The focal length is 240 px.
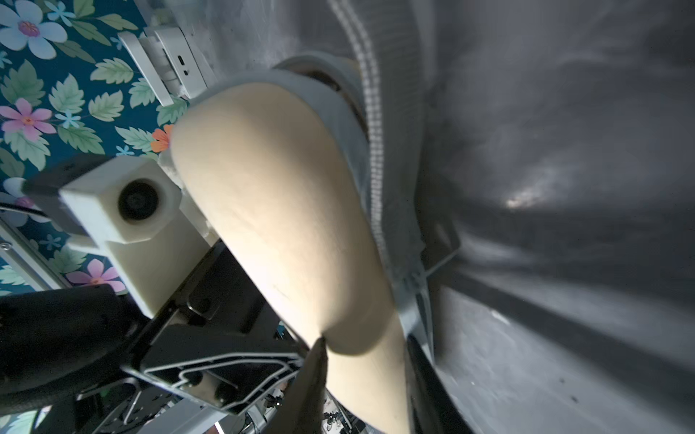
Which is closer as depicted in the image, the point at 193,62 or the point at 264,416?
the point at 193,62

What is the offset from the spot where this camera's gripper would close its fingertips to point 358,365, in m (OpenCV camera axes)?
(-0.001, 0.002, -0.005)

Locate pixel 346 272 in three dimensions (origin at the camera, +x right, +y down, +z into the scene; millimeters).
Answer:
(-4, 18, 76)

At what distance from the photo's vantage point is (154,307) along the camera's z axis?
0.445 ft

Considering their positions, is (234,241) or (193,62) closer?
(234,241)

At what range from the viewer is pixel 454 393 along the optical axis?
0.149 metres

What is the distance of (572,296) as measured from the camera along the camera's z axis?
6.4 centimetres

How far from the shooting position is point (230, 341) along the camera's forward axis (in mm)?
123

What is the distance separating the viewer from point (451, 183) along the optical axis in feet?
0.254

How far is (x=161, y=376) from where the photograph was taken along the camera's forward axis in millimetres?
128

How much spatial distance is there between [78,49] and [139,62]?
1.355 ft

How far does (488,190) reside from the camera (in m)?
0.068

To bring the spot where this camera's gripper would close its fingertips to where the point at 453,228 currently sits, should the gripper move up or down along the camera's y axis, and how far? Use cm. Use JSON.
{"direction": "up", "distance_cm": 4.5}

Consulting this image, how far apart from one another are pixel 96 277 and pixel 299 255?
74.6 centimetres

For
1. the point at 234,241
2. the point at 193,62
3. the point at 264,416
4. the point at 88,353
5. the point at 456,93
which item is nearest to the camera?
the point at 456,93

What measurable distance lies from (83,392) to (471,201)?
24.4cm

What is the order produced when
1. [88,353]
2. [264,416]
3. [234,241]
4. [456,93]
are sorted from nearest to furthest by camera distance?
1. [456,93]
2. [234,241]
3. [88,353]
4. [264,416]

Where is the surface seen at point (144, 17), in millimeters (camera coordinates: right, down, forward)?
(-444, -373, 500)

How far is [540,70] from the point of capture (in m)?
0.047

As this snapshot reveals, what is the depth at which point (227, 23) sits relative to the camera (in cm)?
16.0

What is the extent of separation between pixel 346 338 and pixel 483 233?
57mm

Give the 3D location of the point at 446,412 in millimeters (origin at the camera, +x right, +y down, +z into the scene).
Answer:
(21, 45, 58)

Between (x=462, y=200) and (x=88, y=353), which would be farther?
(x=88, y=353)

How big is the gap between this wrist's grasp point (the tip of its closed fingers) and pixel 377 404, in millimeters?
23

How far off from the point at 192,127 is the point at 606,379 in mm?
135

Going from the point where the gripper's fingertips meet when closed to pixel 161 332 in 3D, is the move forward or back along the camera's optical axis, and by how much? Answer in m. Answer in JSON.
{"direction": "forward", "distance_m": 0.038}

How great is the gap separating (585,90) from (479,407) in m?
0.152
